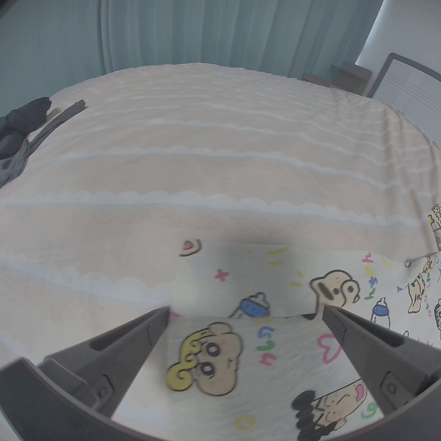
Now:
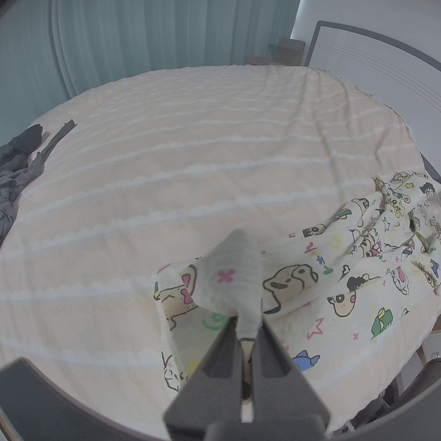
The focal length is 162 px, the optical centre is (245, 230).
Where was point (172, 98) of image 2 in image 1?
[223, 99]
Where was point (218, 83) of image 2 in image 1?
[282, 95]
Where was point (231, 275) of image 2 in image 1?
moved
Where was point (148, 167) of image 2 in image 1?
[153, 256]
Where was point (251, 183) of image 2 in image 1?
hidden
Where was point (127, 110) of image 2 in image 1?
[154, 101]
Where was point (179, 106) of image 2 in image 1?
[232, 114]
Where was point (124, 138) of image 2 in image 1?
[130, 152]
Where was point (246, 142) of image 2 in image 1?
[348, 227]
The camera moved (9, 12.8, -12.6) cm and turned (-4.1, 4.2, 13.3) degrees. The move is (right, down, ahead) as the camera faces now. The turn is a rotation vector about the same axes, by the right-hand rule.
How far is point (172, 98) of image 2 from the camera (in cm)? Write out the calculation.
Match in image 1: (223, 99)
Lens distortion: too large to triangulate
Depth ≈ 38.1 cm
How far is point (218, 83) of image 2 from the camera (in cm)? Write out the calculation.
Match in image 1: (282, 95)
Lens distortion: too large to triangulate
Depth ≈ 48.3 cm
